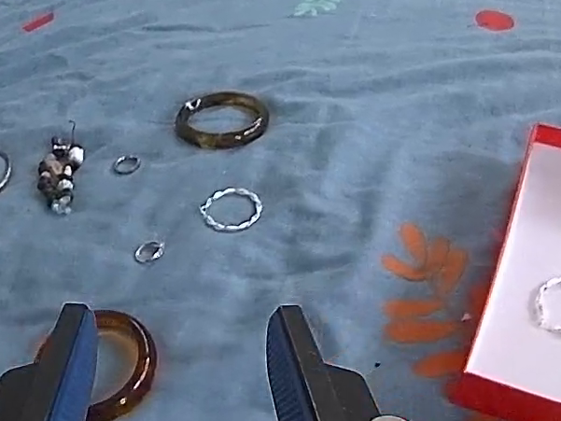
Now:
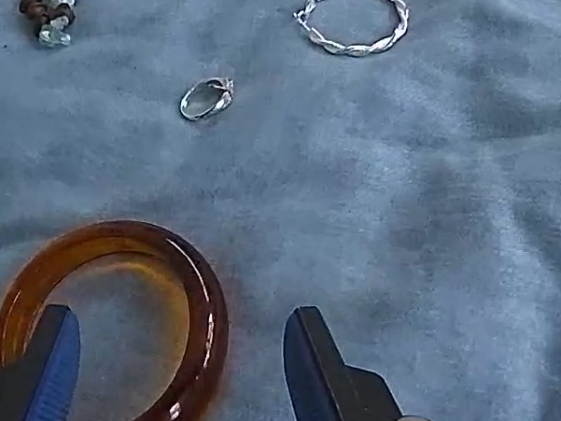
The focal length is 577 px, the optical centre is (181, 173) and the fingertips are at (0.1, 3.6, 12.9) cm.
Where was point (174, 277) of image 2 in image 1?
[131, 337]
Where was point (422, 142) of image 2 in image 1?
[257, 275]
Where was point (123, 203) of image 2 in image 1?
[103, 302]
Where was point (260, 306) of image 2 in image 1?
[172, 350]
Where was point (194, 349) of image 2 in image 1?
[140, 368]
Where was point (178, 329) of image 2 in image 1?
[132, 360]
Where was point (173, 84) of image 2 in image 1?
[132, 242]
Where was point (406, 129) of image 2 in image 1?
[250, 269]
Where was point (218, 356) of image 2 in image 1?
[152, 370]
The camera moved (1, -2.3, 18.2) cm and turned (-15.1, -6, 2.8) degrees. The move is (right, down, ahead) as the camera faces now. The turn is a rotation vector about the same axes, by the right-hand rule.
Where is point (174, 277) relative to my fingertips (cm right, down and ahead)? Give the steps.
Match in image 1: (131, 337)
Lens distortion: too large to triangulate
Depth by eye ≈ 17.0 cm
Right of the camera = (x - centre x) * depth / focal length = (174 - 181) * 17.0 / 577 = -0.2 cm
Down from the camera = (y - centre y) * depth / focal length = (277 - 173) * 17.0 / 577 = 3.1 cm
Offset = (right, down, depth) - fingertips = (-0.2, 3.1, 17.0) - (0.1, 3.6, 12.9) = (-0.3, -0.5, 4.1) cm
Between the fingers? no
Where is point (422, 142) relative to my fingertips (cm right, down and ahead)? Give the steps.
Match in image 1: (257, 275)
Lens distortion: too large to triangulate
Depth by eye ≈ 16.4 cm
Right of the camera ≈ 7.3 cm
Down from the camera ≈ -0.9 cm
Offset = (right, down, depth) - fingertips = (7.3, -0.9, 16.4) - (0.1, 3.6, 12.9) = (7.2, -4.5, 3.5) cm
Between the fingers? no
